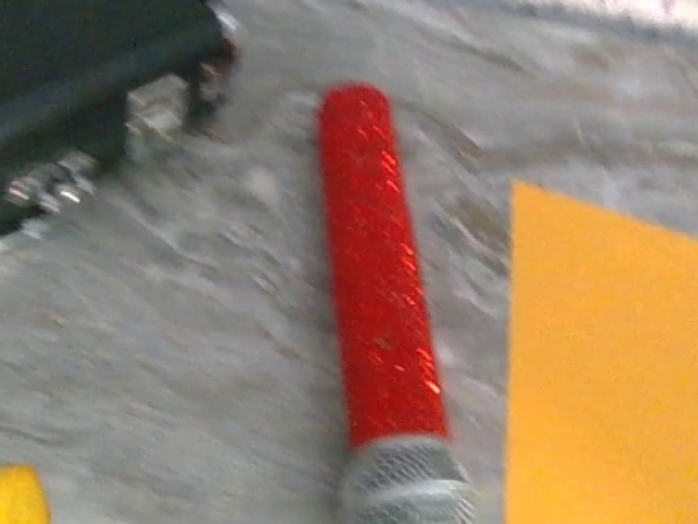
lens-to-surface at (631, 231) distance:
42cm.
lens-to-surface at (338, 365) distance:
32cm.
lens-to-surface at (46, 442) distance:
27cm.
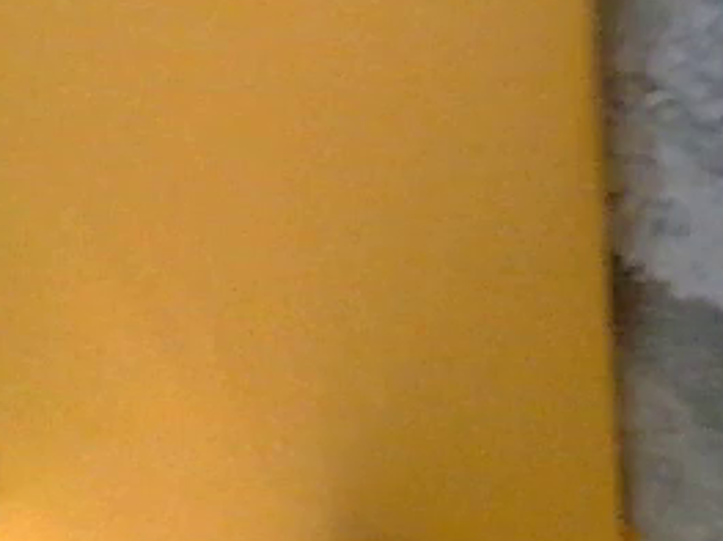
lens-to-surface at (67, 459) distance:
12cm.
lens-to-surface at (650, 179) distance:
7cm.
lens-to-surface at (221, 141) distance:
9cm.
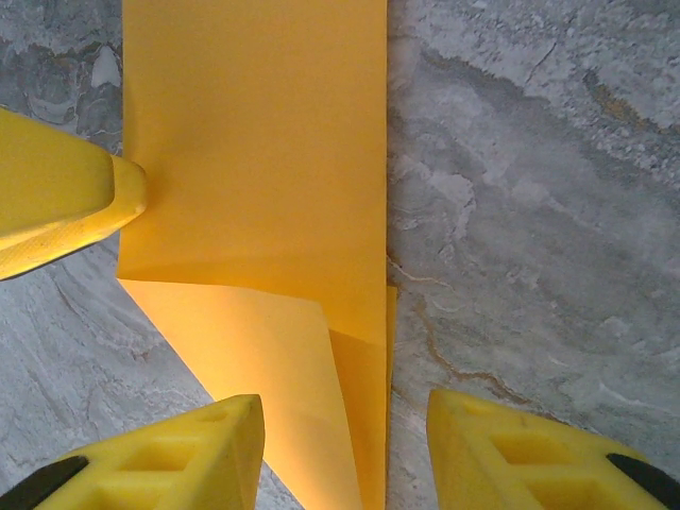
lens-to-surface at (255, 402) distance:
9cm.
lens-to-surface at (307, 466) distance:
13cm.
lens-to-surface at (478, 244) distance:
11cm.
